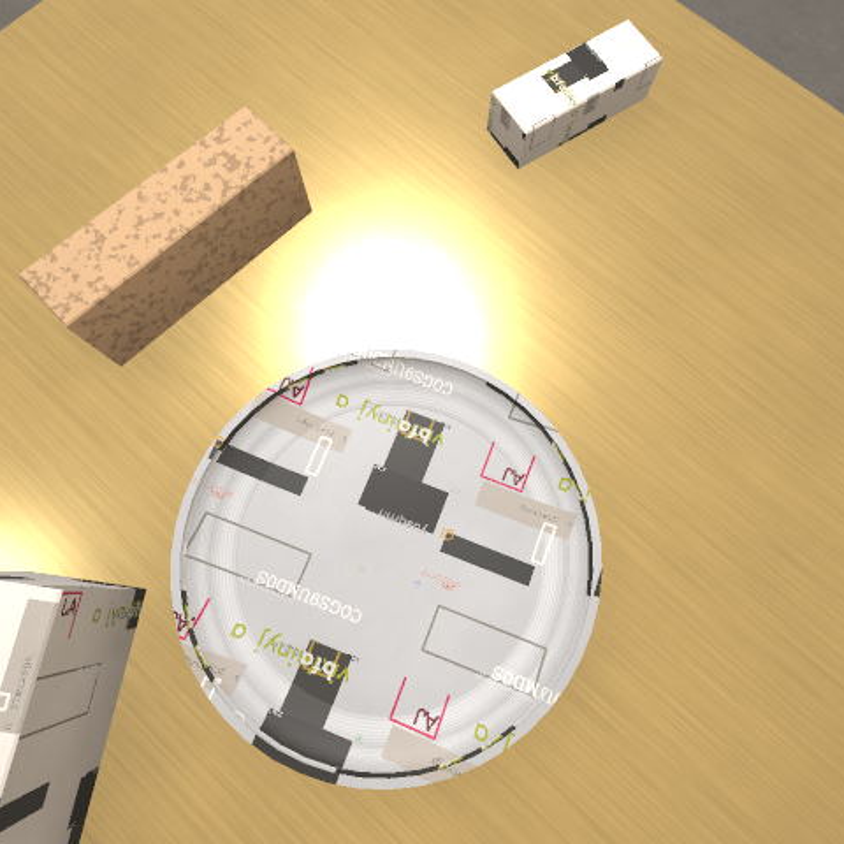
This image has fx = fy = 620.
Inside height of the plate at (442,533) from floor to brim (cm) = 0.9
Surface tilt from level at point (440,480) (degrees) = 0
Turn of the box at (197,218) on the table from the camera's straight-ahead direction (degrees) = 46
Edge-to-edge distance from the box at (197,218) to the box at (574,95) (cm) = 9.7
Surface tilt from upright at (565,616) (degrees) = 67
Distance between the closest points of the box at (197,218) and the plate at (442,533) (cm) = 5.6
